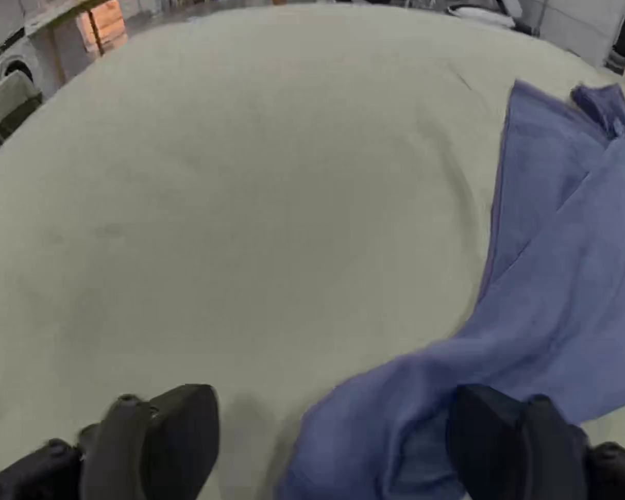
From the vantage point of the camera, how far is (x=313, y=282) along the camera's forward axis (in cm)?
14.0

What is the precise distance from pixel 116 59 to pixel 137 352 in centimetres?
82.2

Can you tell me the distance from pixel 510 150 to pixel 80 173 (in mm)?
395

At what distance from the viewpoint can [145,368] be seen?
118mm

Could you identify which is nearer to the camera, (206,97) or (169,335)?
(169,335)

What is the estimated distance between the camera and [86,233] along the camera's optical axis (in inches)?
6.90

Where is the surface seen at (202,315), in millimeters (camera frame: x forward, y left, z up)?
(133, 53, -31)

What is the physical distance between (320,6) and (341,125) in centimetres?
73.2

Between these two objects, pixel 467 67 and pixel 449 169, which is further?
pixel 467 67

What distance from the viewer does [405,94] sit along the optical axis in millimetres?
260

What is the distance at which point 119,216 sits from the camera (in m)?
0.18

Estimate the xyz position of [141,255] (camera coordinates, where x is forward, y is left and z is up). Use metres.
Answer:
(0.158, 0.103, -0.003)

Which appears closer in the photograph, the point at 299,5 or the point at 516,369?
the point at 516,369

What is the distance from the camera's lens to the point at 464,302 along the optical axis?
127 millimetres

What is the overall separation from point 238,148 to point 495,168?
19.7cm

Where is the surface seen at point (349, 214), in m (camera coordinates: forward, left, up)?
(0.165, -0.021, 0.020)

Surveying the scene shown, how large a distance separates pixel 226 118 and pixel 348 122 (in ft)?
0.37

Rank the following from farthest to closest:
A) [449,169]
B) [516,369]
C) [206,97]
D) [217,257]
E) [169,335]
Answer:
[206,97] → [449,169] → [217,257] → [169,335] → [516,369]

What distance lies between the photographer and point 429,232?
0.504 ft

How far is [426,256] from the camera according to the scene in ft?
0.47

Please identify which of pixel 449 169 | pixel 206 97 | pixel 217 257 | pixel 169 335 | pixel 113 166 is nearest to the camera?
pixel 169 335

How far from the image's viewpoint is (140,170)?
213mm
